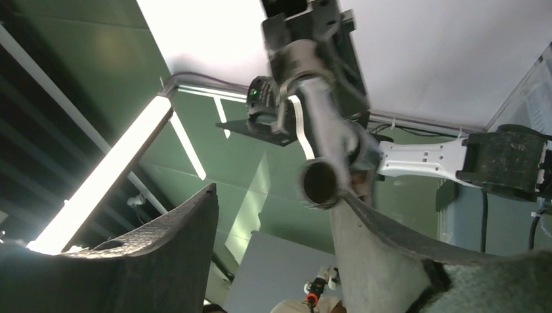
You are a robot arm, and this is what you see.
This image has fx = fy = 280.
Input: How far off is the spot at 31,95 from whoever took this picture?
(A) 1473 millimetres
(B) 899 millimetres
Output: A
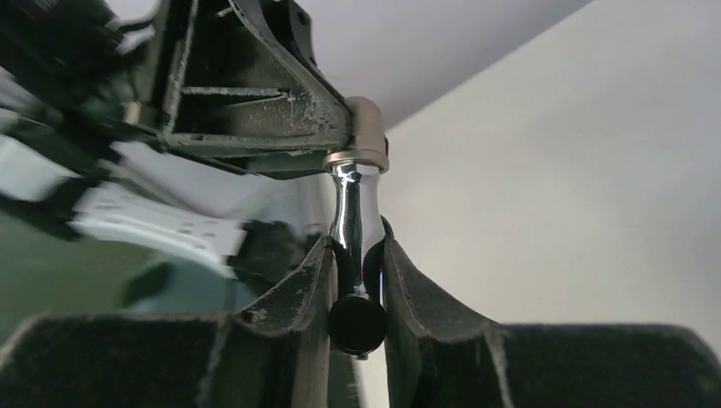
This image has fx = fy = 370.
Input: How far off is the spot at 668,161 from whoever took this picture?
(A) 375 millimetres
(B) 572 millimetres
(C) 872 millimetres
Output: A
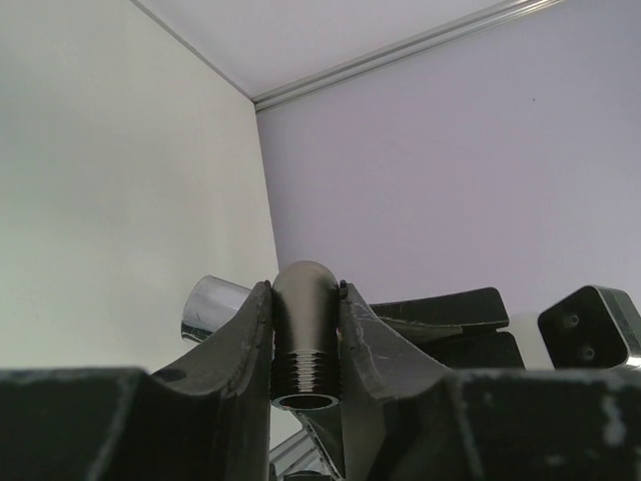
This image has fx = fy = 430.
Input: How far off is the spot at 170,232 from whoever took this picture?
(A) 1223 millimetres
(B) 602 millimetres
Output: B
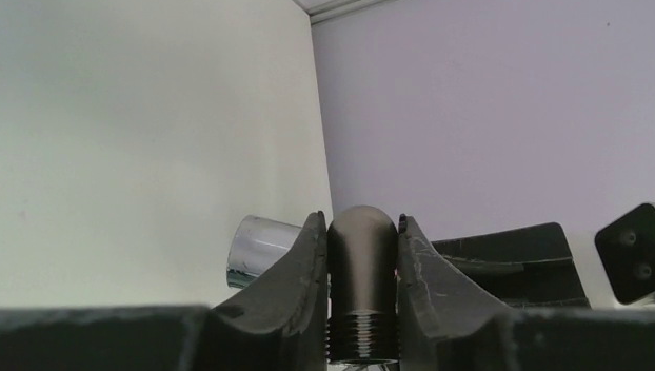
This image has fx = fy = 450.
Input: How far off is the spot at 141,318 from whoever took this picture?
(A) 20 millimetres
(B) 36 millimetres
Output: B
